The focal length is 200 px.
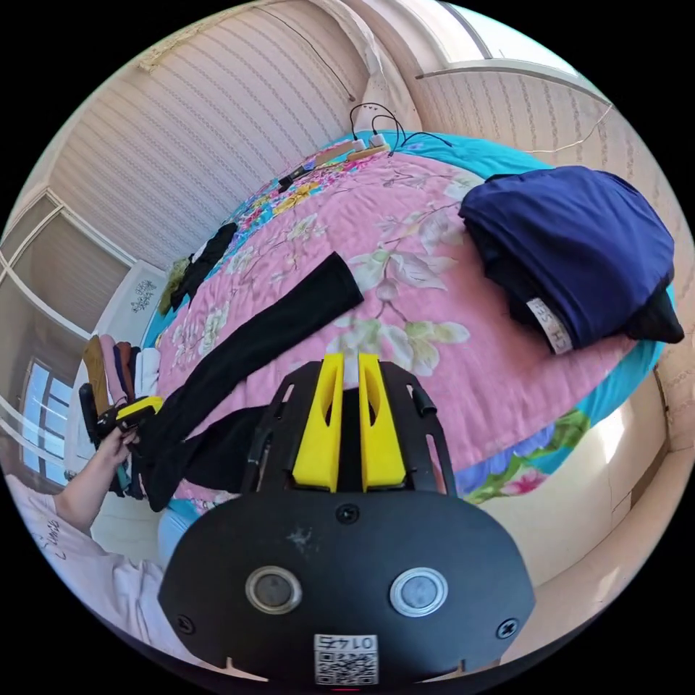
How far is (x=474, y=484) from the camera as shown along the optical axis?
136 mm

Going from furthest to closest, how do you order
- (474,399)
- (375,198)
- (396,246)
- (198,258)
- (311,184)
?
(198,258)
(311,184)
(375,198)
(396,246)
(474,399)

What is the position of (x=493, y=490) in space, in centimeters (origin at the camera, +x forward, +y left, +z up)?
(13.3, -13.2, -12.3)

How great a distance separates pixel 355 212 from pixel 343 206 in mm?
53

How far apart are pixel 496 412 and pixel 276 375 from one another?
247mm

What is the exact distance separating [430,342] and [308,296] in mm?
179

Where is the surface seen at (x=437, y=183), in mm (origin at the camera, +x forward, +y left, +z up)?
(278, -166, 321)

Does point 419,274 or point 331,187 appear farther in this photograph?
point 331,187

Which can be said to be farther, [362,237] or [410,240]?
[362,237]

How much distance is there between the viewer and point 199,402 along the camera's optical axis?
33.2 cm

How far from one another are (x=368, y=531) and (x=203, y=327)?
24.72 inches

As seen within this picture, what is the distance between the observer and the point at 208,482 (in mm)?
251

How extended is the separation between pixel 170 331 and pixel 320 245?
0.776 meters

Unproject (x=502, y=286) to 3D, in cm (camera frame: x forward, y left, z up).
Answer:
(14.2, -13.4, 6.0)

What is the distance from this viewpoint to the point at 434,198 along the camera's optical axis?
26.3 centimetres

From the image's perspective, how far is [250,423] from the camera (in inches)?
9.71

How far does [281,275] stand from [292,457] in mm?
374

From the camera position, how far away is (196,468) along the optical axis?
0.892 ft

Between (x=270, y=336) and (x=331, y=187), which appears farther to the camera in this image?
(x=331, y=187)

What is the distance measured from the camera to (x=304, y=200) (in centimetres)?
51.9

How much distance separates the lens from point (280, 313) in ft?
0.960

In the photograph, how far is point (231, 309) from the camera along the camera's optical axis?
1.378 ft

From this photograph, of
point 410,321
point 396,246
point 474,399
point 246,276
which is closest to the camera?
point 474,399
